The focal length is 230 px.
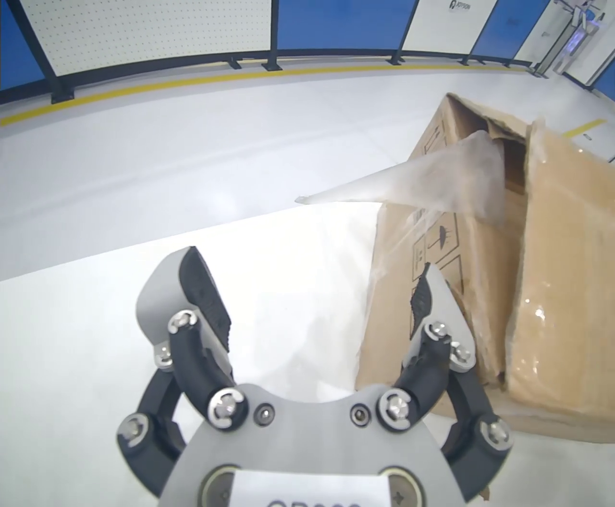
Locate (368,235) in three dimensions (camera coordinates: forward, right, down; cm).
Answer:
(30.2, 7.2, -2.4)

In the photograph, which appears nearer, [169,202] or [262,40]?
[169,202]

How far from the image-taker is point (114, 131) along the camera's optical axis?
119.7 cm

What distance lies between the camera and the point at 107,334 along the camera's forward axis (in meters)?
0.200

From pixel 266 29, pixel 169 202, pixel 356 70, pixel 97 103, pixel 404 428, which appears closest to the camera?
pixel 404 428

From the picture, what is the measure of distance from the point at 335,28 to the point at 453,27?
1.508 metres

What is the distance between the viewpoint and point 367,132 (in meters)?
1.559

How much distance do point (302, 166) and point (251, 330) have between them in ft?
3.928

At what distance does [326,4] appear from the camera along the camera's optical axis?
1.658 metres

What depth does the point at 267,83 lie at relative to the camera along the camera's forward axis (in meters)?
1.695

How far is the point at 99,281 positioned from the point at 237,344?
0.155 metres

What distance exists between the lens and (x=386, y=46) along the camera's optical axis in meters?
2.157

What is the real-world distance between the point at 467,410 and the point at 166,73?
7.538 ft

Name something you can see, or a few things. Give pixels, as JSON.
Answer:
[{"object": "box", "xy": [553, 288]}]

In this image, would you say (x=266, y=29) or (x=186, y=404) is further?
(x=266, y=29)

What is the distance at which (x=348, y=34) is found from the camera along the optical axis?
1.918 metres

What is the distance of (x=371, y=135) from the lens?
1546mm

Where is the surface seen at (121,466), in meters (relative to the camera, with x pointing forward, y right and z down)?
(0.158, -0.147, 0.163)
